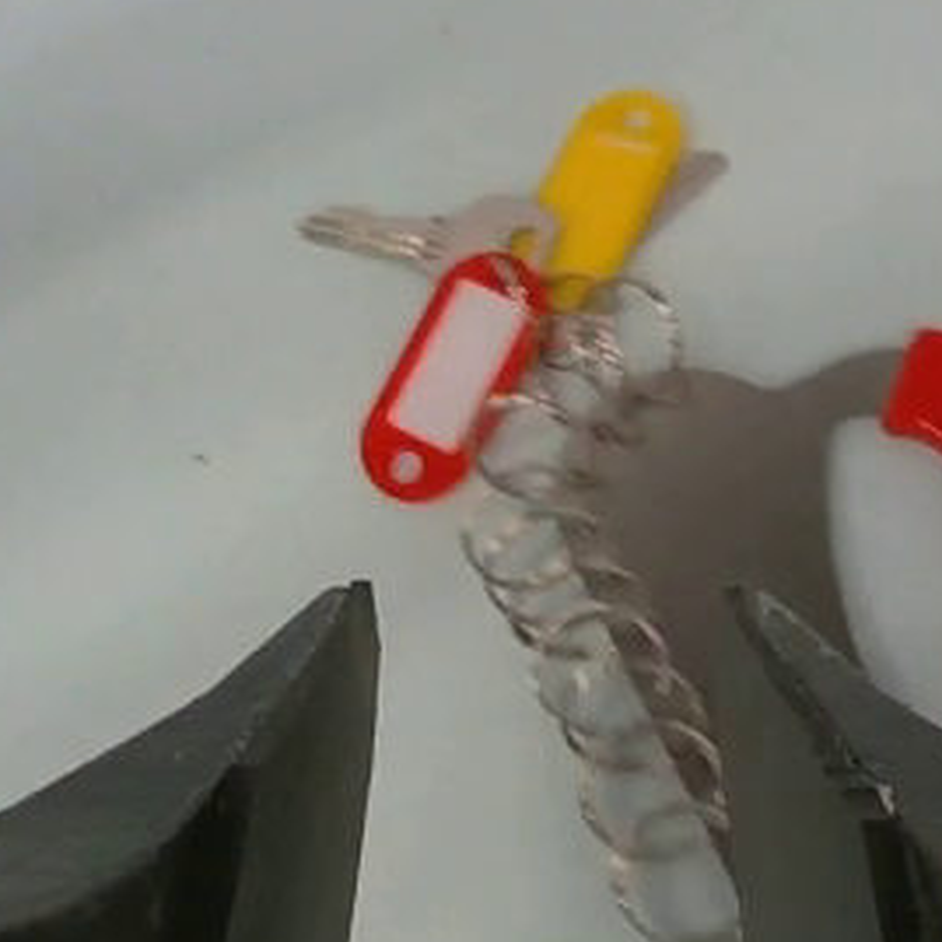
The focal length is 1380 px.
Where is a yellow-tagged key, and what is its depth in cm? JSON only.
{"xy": [604, 183], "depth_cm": 25.5}
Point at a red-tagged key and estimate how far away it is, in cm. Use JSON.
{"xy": [474, 341], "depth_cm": 24.9}
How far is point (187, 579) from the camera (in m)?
0.25
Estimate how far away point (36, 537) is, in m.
0.26
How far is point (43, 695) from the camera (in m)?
0.24
